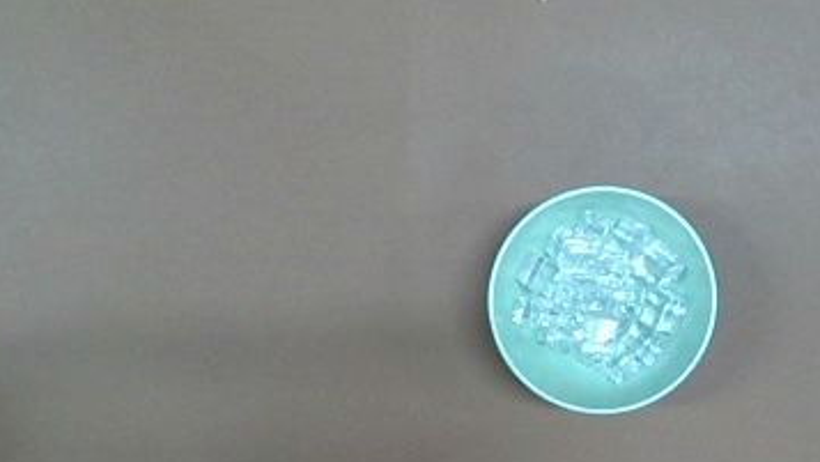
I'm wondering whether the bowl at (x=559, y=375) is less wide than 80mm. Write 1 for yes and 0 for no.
0
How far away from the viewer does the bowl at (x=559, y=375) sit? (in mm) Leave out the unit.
557
